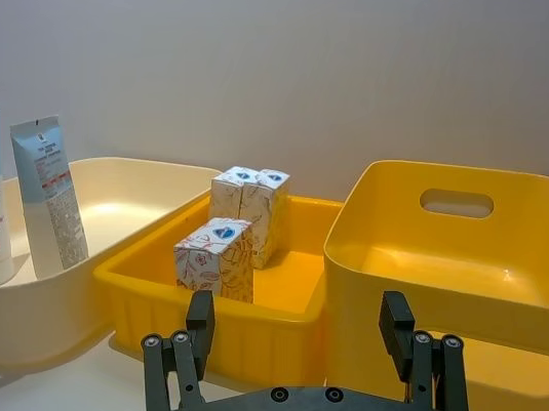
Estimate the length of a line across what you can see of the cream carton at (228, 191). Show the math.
Actual size ≈ 3.4 cm
Edges: (212, 184), (240, 197)
Size in pixels = √((240 - 212)² + (197 - 184)²) = 31 px
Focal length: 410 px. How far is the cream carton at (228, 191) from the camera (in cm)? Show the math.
Depth = focal length × actual size / size in pixels = 410 × 3.4 / 31 = 45.0 cm
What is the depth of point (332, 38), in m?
0.459
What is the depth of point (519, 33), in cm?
39.6
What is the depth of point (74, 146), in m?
0.651
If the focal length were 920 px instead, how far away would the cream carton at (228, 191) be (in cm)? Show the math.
Depth = focal length × actual size / size in pixels = 920 × 3.4 / 31 = 100.9 cm
